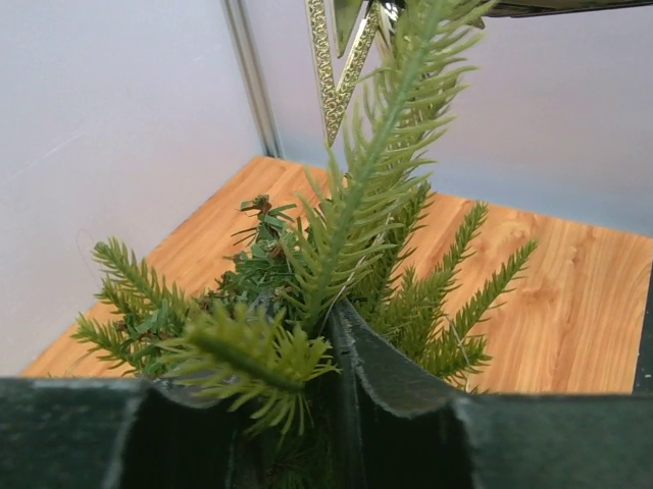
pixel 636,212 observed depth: 66.1 centimetres.
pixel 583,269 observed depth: 60.0 centimetres.
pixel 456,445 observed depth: 3.3 centimetres.
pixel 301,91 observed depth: 82.4 centimetres.
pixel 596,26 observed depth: 54.0 centimetres.
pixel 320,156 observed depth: 90.8 centimetres.
